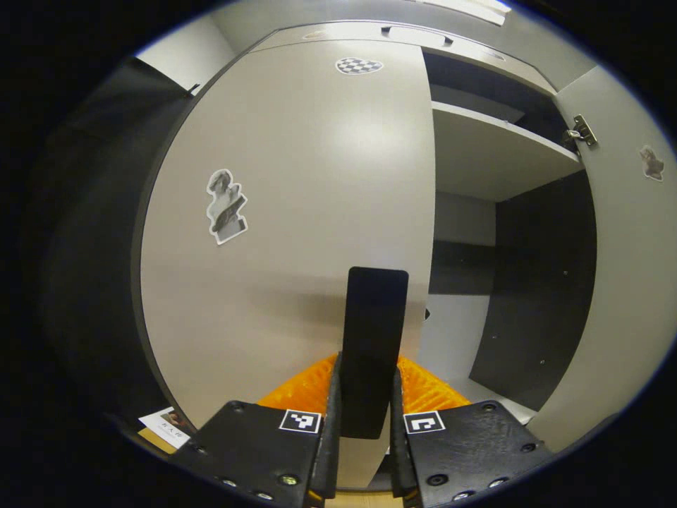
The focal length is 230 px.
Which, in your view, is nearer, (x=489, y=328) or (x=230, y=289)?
(x=230, y=289)

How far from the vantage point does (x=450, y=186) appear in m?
0.335

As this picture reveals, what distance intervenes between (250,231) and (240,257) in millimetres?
21

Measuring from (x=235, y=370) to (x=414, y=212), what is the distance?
0.184 m

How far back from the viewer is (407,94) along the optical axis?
0.445 ft

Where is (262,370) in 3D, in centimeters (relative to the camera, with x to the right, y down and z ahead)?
(-5.9, 9.5, 13.9)

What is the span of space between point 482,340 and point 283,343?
1.423 feet

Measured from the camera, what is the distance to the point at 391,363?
0.314 feet

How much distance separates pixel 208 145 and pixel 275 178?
81 millimetres

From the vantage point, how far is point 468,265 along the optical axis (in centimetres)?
37.6

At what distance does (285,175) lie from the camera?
139 millimetres

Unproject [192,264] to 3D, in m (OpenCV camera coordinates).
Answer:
(-0.108, 0.008, 0.142)

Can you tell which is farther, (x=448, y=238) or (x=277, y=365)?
(x=448, y=238)

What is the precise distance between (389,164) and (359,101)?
0.071 m

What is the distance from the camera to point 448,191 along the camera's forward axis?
1.184ft

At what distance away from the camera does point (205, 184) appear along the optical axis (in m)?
0.142

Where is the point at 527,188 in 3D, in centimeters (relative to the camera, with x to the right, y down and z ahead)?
(29.7, -12.5, 25.3)

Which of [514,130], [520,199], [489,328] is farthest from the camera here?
[489,328]

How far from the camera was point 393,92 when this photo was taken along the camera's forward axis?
136 mm

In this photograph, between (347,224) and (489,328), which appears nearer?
(347,224)

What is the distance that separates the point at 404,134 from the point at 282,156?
0.285ft

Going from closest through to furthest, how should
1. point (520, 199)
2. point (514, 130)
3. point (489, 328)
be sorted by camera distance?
point (514, 130), point (520, 199), point (489, 328)

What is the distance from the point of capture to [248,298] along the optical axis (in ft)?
0.457
